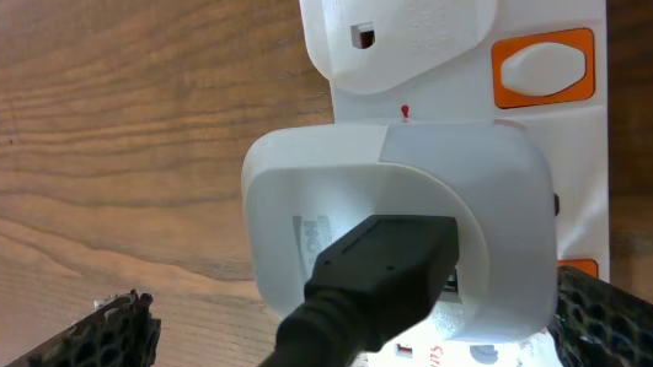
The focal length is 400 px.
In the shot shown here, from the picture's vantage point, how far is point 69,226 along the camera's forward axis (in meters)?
0.237

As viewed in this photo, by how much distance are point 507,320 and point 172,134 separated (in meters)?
0.153

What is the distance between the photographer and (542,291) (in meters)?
0.068

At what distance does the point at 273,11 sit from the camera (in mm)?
139

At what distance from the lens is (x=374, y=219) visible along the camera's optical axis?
71 millimetres

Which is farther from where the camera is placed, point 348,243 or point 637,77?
point 637,77

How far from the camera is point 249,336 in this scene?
189mm

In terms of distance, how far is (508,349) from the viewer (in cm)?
10.5

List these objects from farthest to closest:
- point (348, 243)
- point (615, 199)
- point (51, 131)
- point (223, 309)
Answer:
point (51, 131) > point (223, 309) > point (615, 199) > point (348, 243)

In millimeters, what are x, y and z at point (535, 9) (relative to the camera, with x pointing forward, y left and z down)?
(83, -45, -37)

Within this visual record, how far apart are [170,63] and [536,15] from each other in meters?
0.140

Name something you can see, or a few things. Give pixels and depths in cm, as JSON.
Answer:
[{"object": "white adapter", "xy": [399, 197], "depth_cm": 7.1}, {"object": "orange switch", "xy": [544, 68], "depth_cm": 8.6}]

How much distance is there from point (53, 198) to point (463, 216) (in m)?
0.251

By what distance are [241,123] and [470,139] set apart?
0.349 feet

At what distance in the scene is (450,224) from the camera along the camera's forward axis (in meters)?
0.065

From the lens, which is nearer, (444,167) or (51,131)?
(444,167)

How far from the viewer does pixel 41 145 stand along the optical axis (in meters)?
0.229

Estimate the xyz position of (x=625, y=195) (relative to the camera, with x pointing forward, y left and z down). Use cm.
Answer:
(10.4, -8.0, 0.3)
